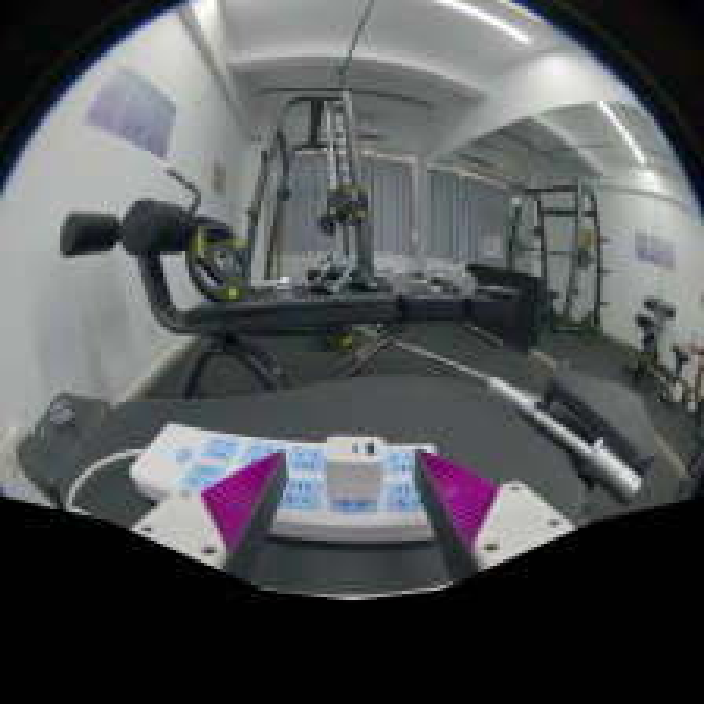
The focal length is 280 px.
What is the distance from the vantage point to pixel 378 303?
0.80 metres

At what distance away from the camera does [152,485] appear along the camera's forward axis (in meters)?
0.18

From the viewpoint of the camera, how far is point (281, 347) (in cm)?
208.4

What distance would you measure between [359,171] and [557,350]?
8.223 ft

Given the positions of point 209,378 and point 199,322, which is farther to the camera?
point 209,378

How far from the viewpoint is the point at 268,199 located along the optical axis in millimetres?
3464

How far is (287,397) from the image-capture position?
38.4 cm

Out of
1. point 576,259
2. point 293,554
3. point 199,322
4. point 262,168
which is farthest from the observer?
point 576,259

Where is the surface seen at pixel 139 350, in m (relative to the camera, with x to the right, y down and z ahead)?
(-1.214, -0.003, 1.217)

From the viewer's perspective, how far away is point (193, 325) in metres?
0.71

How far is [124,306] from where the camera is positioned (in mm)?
1040

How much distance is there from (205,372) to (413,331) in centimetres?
186.2

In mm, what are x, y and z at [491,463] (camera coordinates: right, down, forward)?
(156, 126, 260)

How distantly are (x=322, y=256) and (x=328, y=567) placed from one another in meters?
4.36

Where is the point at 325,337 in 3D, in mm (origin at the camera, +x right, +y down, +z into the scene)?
(-198, -96, 2000)

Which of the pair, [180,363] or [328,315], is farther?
[180,363]

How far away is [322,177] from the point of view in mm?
3714

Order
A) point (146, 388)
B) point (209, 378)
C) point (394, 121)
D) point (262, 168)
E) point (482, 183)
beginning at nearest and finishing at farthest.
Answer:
point (146, 388) < point (209, 378) < point (262, 168) < point (394, 121) < point (482, 183)

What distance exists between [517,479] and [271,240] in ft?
11.86

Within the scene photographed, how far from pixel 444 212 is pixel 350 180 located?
120.15 inches

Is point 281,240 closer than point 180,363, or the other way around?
point 180,363

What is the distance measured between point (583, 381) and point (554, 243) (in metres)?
5.03

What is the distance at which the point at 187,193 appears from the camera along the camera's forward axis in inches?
62.02
